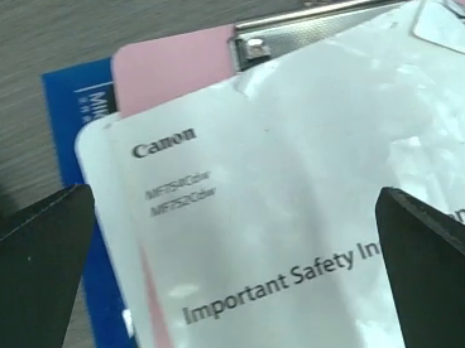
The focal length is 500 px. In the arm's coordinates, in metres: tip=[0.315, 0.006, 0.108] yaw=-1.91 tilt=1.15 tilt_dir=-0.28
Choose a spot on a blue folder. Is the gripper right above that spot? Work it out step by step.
Blue folder: at (89, 111)
Where the gripper would land: (253, 226)
Error right in the image ≈ -0.080 m
Error up in the image ≈ 0.056 m
Image right, in the arm's axes = (cos(yaw), sin(yaw)) = (cos(-1.91), sin(-1.91)) = (-0.333, -0.943)
Image up, in the arm's axes = (-sin(yaw), cos(yaw)) = (0.943, -0.333)
Move = error right × image right + error up × image up = -0.080 × (-0.333, -0.943) + 0.056 × (0.943, -0.333) = (0.079, 0.057) m
New position = tip + move = (0.315, 0.006) + (0.079, 0.057) = (0.394, 0.063) m
Length of the move = √(0.079² + 0.057²) = 0.097 m
Lined up (within 0.02 m)? 0.097 ≥ 0.02, so no
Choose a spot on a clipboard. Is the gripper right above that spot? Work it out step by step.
Clipboard: at (177, 71)
Where the gripper would land: (253, 226)
Error right in the image ≈ -0.037 m
Error up in the image ≈ 0.076 m
Image right, in the arm's axes = (cos(yaw), sin(yaw)) = (cos(-1.91), sin(-1.91)) = (-0.333, -0.943)
Image up, in the arm's axes = (-sin(yaw), cos(yaw)) = (0.943, -0.333)
Move = error right × image right + error up × image up = -0.037 × (-0.333, -0.943) + 0.076 × (0.943, -0.333) = (0.084, 0.010) m
New position = tip + move = (0.315, 0.006) + (0.084, 0.010) = (0.399, 0.016) m
Length of the move = √(0.084² + 0.010²) = 0.085 m
Lined up (within 0.02 m)? 0.085 ≥ 0.02, so no
